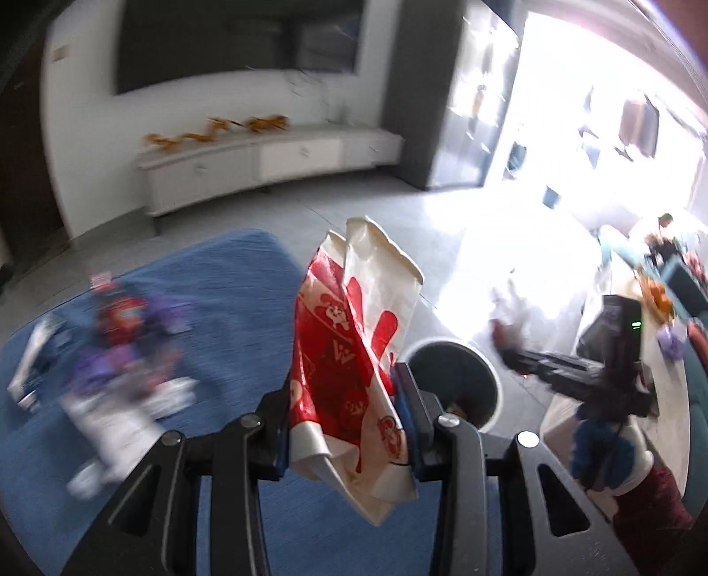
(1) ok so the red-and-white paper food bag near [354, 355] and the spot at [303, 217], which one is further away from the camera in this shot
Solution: the spot at [303, 217]
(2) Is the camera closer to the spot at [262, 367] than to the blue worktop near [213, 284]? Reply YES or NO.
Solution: YES
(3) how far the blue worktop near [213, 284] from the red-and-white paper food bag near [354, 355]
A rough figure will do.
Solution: ~12 in
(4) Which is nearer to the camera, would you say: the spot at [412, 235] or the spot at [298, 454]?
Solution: the spot at [298, 454]
